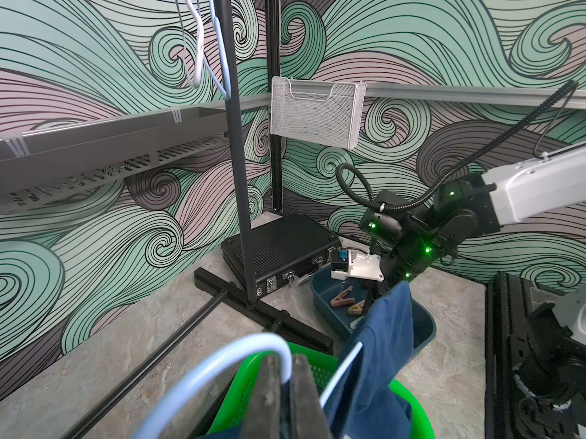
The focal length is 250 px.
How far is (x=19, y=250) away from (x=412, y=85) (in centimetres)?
90.4

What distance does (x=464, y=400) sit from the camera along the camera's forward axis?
1.431 feet

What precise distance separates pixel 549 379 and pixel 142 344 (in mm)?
731

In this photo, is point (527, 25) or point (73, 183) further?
point (527, 25)

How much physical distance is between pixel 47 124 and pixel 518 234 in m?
1.039

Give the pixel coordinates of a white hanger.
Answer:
(237,350)

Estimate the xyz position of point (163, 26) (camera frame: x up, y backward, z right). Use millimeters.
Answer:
(392, -526, -282)

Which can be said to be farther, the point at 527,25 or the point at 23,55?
the point at 527,25

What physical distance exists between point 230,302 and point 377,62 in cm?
70.4

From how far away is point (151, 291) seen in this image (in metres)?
0.647

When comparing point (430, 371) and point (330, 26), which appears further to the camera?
point (330, 26)

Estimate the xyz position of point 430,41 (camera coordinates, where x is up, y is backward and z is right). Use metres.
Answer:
(0.396, -0.610, 0.324)

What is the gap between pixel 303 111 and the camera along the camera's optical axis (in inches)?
28.79

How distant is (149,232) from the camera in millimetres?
612

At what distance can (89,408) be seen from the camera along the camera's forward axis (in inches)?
15.90

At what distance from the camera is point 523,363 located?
0.447m

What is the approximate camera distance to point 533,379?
42.2 cm

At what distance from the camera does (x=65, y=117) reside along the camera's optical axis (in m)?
0.423
